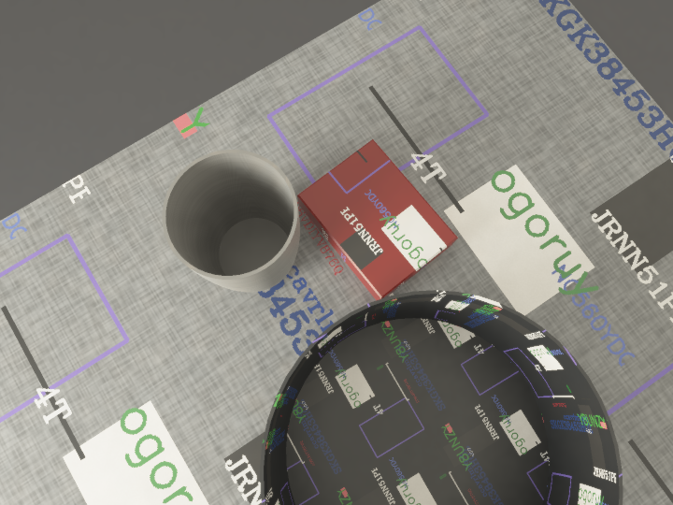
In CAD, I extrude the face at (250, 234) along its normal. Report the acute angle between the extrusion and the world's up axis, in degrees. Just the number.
0
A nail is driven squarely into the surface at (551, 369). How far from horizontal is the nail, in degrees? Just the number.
2
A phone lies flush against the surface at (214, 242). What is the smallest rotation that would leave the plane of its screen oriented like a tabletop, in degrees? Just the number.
80
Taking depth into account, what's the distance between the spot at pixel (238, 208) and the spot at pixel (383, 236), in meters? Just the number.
0.070
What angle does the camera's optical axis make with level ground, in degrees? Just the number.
77
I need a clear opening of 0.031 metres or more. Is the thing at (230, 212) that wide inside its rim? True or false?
true
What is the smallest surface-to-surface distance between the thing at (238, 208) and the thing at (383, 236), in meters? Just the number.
0.010
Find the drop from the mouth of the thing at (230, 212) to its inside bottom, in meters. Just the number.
0.068
